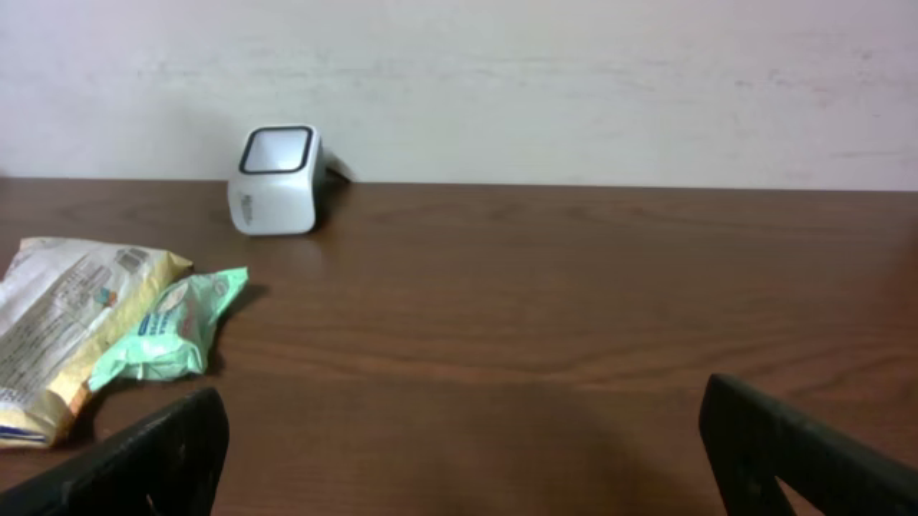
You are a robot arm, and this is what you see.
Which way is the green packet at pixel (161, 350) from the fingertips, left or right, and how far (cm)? 19.5 left
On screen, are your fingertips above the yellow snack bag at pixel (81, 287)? no
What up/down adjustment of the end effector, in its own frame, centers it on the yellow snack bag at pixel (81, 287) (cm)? 8.6 down
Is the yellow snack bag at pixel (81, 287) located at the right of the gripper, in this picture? no
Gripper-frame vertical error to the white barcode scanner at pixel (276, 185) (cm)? 5.9 down
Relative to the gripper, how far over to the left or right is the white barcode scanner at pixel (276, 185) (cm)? 18.3 left
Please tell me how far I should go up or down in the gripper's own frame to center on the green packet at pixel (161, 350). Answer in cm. 11.2 down
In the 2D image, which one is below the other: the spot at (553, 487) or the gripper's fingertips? the spot at (553, 487)
